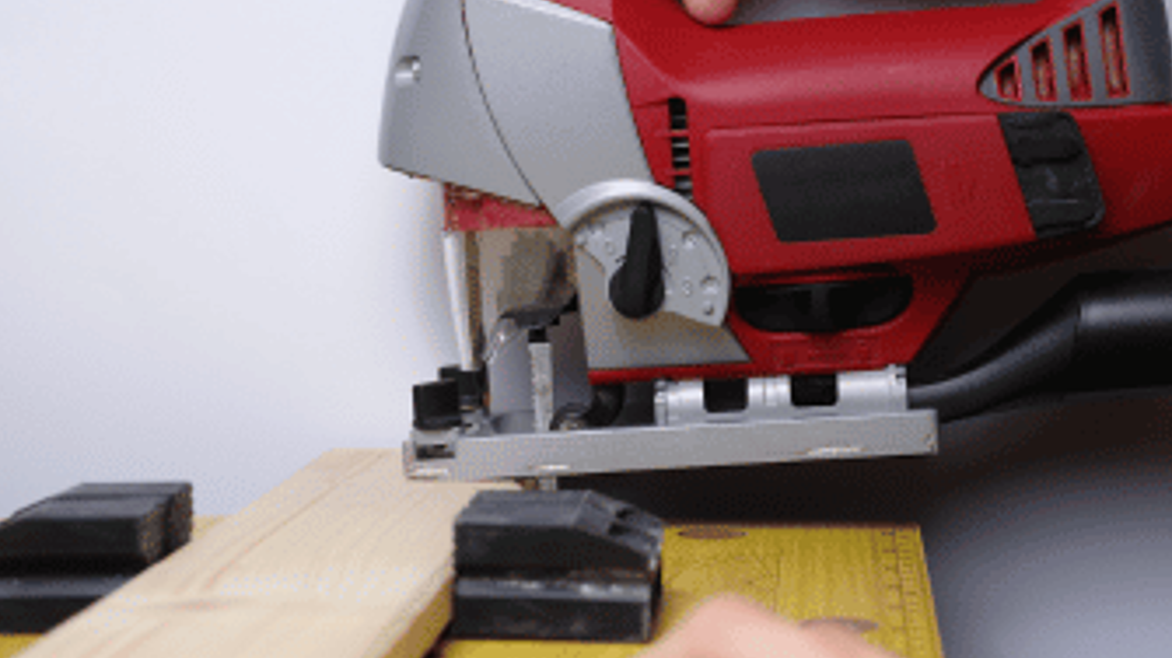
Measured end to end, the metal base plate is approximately 14.0 cm.
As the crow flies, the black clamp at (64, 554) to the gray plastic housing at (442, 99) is 14.6 cm.
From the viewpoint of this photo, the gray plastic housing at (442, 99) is 42.5 cm away.
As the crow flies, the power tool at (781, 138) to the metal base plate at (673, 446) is 8.7 cm.
